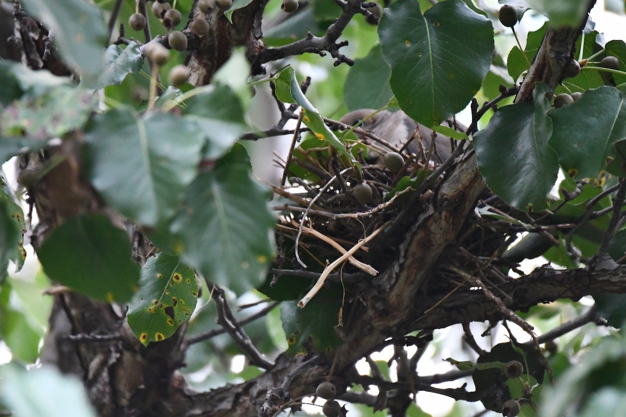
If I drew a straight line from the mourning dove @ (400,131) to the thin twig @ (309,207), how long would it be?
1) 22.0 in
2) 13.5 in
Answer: 2
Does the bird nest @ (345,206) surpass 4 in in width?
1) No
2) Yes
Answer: 2
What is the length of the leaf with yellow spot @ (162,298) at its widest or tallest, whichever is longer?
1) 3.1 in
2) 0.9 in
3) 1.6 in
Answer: 1
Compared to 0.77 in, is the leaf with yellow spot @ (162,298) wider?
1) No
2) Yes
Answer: 2
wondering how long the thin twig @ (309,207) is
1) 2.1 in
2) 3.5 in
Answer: 2
